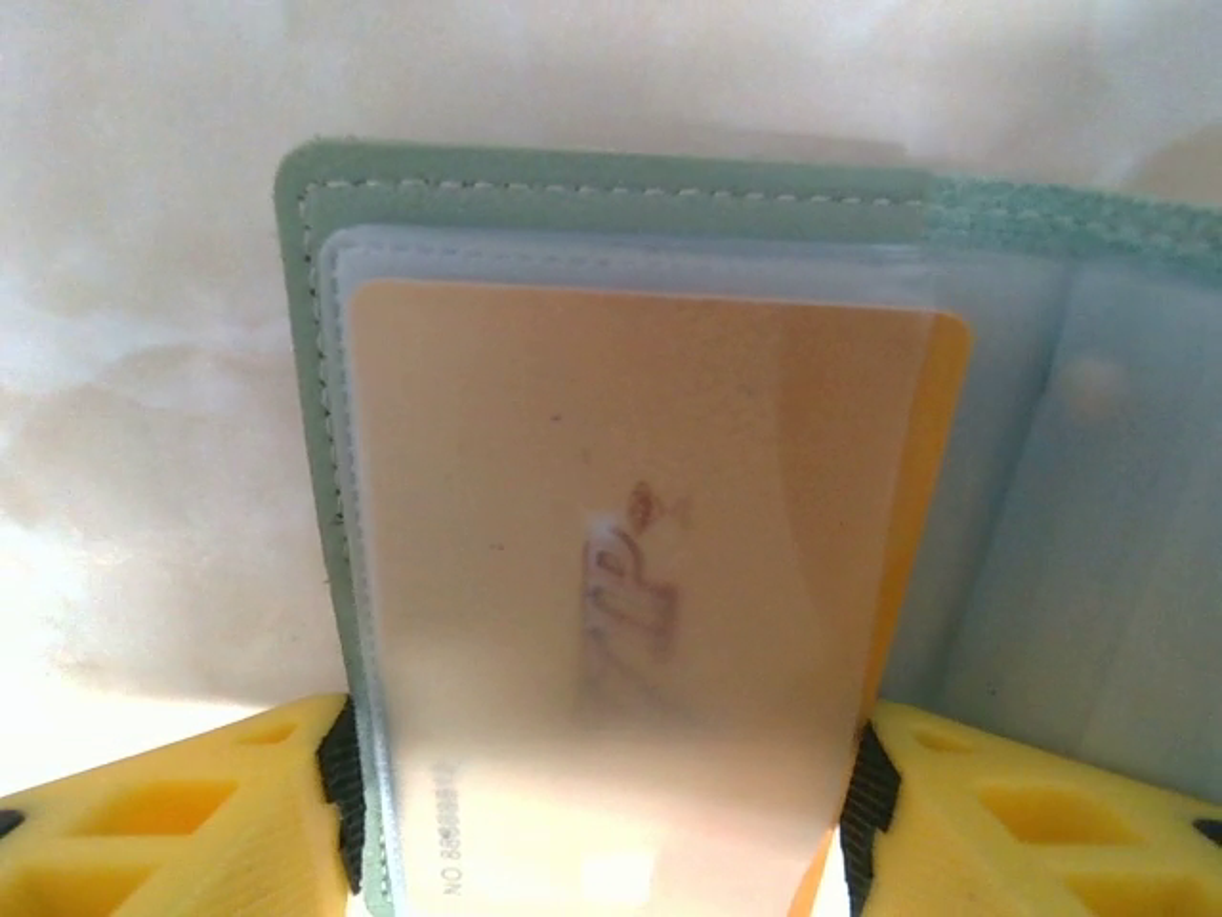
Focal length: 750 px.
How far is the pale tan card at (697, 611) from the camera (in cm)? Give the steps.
Real size ≈ 5.2 cm
Edges: (373, 595), (876, 621)
Apparent size = √((876 − 373)² + (621 − 595)²) = 504 px
Depth = focal length × real size ÷ apparent size = 750 × 5.2 ÷ 504 = 7.7 cm
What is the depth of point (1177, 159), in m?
0.069
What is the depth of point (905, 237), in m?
0.069
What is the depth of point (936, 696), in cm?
9.2
